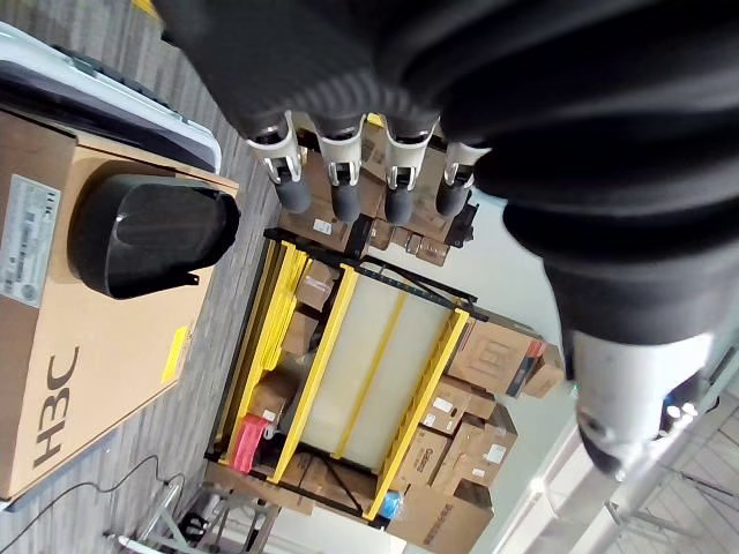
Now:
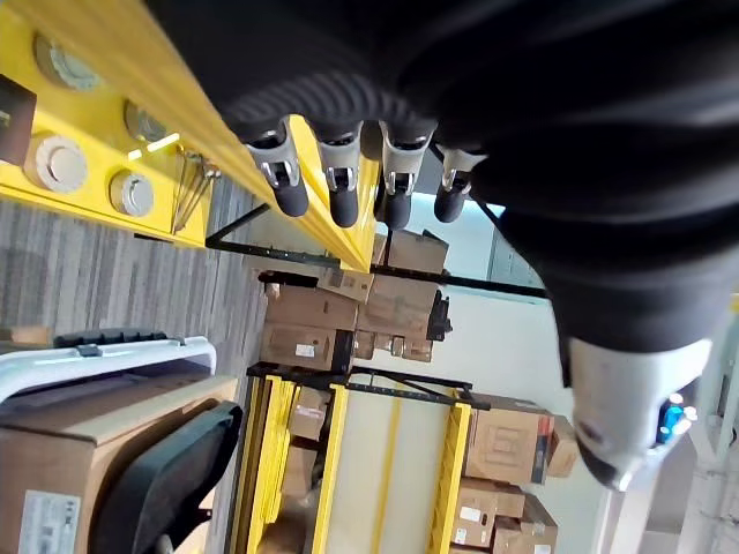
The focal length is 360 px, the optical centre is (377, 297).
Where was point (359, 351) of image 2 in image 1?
[375, 240]
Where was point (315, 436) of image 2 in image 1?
[319, 307]
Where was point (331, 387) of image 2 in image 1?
[342, 266]
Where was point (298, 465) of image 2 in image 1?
[300, 329]
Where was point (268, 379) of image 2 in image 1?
[283, 244]
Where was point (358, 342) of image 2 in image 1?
[376, 230]
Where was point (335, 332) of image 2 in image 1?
[355, 216]
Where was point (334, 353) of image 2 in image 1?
[350, 236]
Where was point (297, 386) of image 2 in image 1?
[309, 257]
